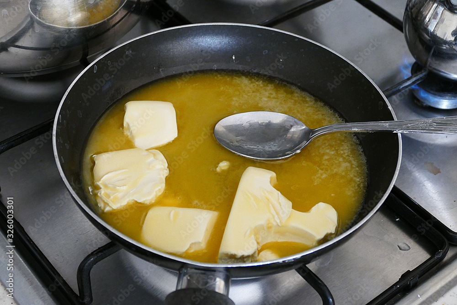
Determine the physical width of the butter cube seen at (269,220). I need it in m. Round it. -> Around 0.08 m, I'd say.
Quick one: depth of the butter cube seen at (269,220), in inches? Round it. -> Looks like 20 in.
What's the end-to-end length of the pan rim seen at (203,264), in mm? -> It's 225 mm long.
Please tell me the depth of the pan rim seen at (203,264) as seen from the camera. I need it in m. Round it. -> Estimated at 0.44 m.
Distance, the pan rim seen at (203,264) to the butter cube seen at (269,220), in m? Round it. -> roughly 0.08 m
